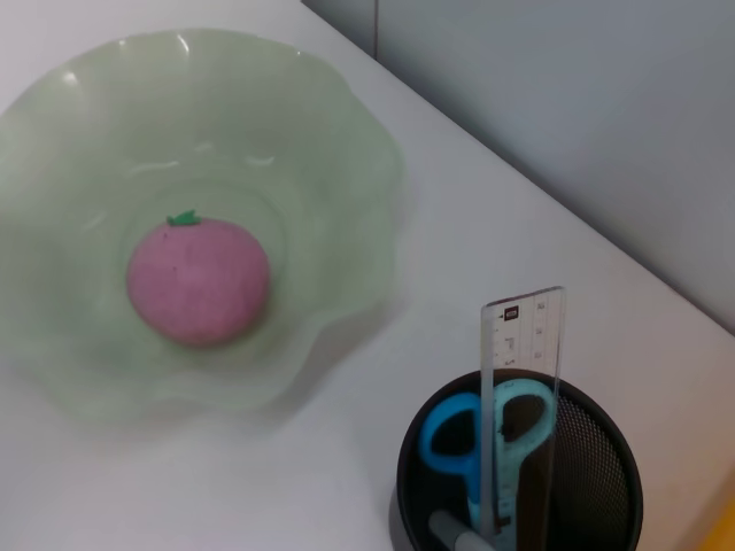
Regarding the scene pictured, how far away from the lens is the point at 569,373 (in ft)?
1.19

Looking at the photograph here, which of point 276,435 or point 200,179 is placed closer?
point 276,435

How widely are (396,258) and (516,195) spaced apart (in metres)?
0.08

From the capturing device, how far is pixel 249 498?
1.086 ft

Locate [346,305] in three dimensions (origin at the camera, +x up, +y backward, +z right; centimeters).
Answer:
(-1.4, -33.7, -1.4)

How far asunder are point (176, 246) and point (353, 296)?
0.285 feet

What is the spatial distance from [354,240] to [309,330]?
65 millimetres

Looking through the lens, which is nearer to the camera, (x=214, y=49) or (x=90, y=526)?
(x=90, y=526)

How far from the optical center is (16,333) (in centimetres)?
31.7

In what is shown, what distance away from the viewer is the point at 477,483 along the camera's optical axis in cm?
25.3

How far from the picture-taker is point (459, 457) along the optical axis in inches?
9.96

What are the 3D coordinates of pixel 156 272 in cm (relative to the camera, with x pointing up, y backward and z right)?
(0.2, -32.2, -10.1)

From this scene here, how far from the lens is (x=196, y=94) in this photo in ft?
1.30

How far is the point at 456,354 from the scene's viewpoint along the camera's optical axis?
0.36 metres

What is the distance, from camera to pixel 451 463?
0.25 m

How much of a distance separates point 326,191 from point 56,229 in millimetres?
144

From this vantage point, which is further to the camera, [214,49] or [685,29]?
[214,49]

